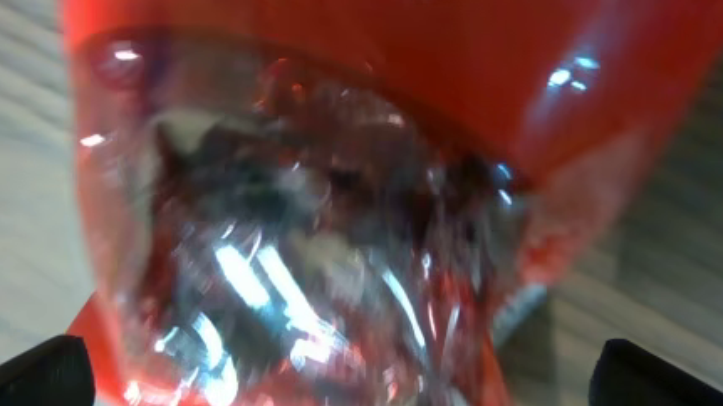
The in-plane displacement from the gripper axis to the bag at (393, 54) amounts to 1.1 centimetres right and 5.0 centimetres up.
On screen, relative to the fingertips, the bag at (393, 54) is higher.
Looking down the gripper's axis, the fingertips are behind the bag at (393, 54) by 2.3 centimetres.
